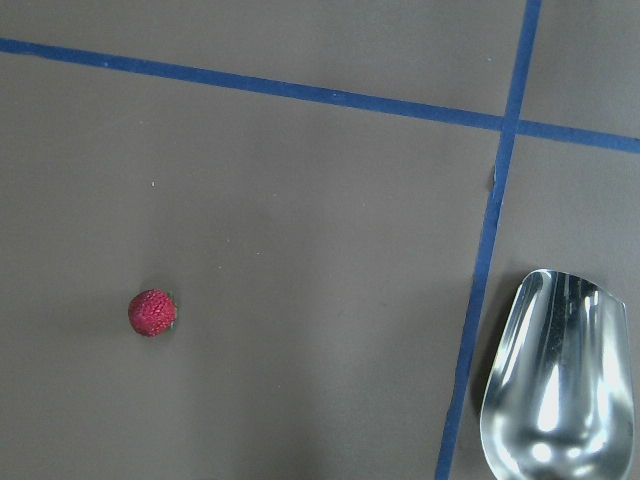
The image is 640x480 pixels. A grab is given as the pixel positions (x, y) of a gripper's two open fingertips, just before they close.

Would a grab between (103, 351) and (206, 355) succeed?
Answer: No

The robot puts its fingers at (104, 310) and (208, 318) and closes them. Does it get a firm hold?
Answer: Yes

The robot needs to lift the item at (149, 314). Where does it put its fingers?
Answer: [[138, 277], [174, 342]]

